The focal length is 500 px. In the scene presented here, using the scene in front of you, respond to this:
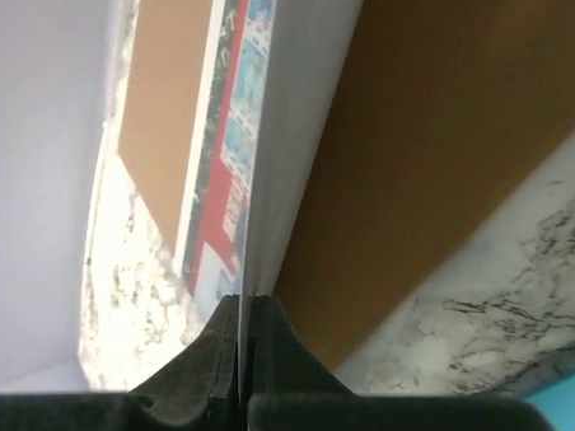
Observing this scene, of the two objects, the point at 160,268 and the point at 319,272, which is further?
the point at 160,268

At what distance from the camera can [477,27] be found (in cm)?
18.2

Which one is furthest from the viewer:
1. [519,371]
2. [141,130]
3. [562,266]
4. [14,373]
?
[14,373]

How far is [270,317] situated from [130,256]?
462mm

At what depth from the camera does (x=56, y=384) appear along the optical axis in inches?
36.97

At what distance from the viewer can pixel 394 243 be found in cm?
23.3

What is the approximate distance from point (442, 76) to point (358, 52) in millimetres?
44

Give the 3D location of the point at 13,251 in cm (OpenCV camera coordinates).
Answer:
(-35.0, 4.6, 62.3)

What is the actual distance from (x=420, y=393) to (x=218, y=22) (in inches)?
9.45

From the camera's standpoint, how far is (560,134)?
0.553ft

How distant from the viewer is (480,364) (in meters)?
0.214

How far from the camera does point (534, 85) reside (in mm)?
171

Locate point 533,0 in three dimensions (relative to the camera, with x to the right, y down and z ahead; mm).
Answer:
(80, -69, 166)

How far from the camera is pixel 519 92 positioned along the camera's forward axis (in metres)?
0.176

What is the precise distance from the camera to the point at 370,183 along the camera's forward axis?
0.236 meters

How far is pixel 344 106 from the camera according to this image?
0.237 m

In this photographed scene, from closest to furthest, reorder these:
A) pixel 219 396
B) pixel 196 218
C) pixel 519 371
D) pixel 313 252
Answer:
pixel 219 396
pixel 519 371
pixel 313 252
pixel 196 218

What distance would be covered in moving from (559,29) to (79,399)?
178mm

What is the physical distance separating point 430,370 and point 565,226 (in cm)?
9.8

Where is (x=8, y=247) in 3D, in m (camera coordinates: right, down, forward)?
(-0.350, 0.040, 0.612)

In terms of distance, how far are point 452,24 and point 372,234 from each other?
3.87 inches

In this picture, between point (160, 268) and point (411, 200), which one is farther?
point (160, 268)

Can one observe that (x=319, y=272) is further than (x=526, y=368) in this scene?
Yes
